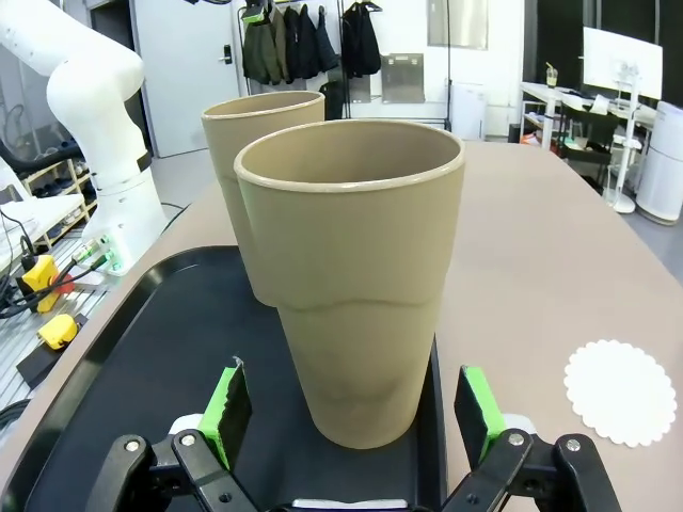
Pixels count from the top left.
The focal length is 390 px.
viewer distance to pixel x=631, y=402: 20.1cm
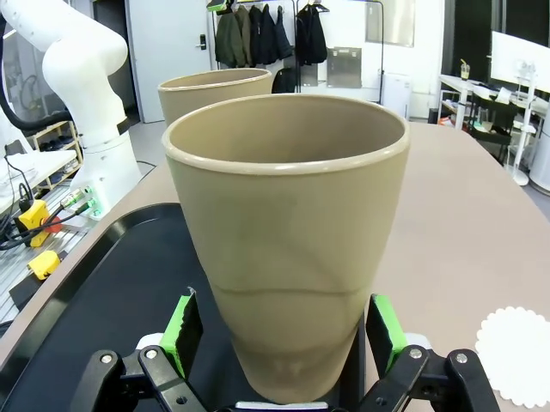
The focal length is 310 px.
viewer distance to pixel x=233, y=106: 13.2cm
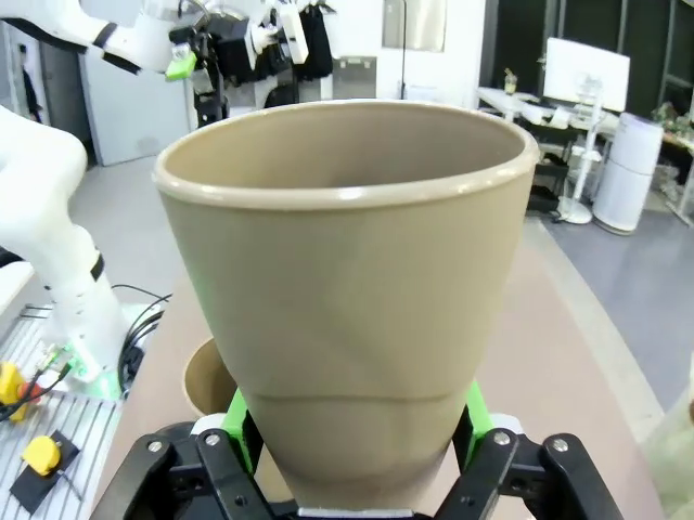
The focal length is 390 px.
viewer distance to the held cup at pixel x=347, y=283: 6.3cm
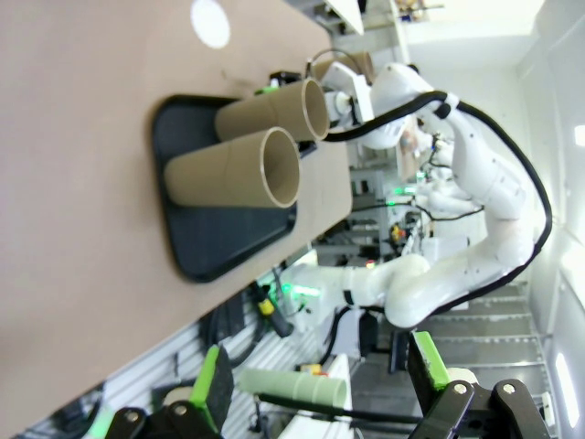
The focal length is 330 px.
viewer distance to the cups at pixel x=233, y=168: 33.4cm
